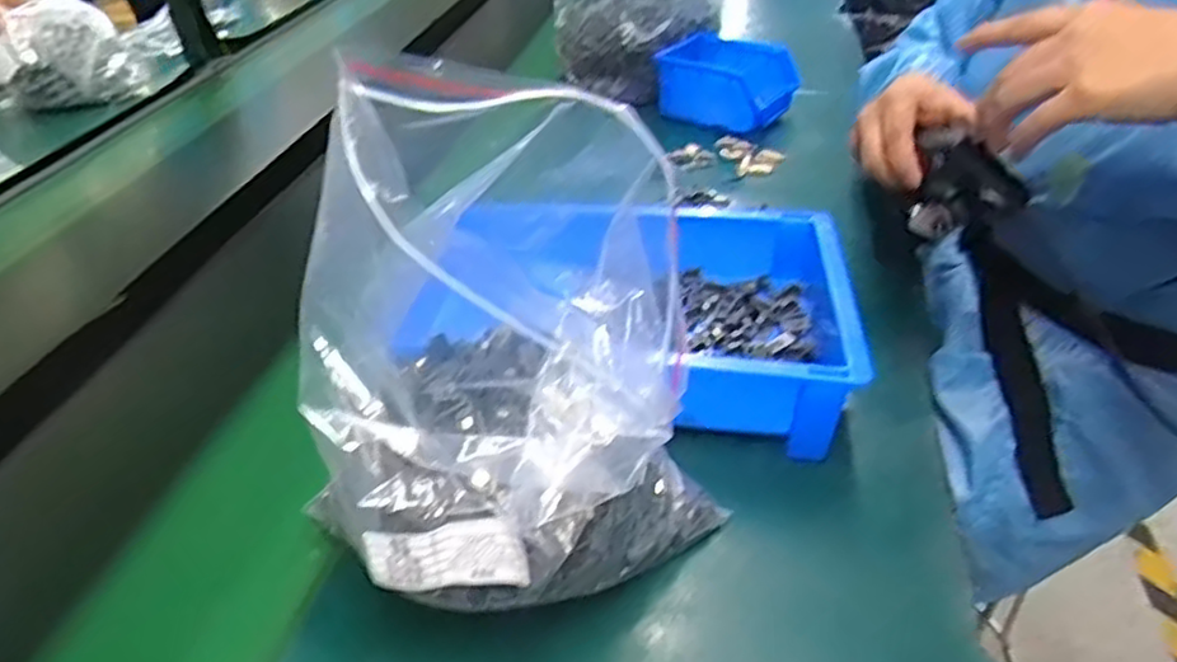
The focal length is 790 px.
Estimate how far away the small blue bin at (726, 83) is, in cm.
93.7
